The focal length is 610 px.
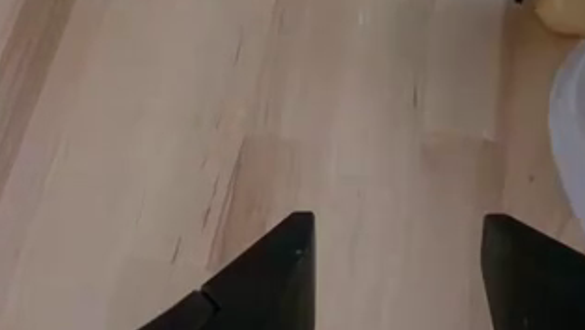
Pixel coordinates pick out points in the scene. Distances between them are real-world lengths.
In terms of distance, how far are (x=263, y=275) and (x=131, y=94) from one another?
0.272m

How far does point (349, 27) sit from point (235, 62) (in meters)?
0.069

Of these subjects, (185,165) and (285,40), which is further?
(285,40)

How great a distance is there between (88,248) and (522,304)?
25.5 centimetres

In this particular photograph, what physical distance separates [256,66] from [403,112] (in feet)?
0.283

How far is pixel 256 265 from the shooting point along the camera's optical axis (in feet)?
0.273

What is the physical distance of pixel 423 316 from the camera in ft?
0.957

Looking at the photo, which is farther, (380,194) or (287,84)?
(287,84)

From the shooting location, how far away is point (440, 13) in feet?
1.161

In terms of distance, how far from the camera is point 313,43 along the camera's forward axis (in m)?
0.346

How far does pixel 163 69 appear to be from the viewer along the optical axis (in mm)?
339

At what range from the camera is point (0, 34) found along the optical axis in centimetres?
34.6

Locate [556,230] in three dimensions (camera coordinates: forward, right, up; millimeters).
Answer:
(306, 139, -34)

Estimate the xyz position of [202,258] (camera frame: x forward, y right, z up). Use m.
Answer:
(0.302, -0.043, -0.045)

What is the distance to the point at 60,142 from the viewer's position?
32.3cm

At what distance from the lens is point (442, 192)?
314 millimetres

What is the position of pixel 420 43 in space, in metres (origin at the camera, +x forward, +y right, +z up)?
(0.346, 0.075, 0.071)

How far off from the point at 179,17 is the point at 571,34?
0.233m

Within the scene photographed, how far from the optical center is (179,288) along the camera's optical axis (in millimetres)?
297

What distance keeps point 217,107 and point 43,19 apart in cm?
11.3
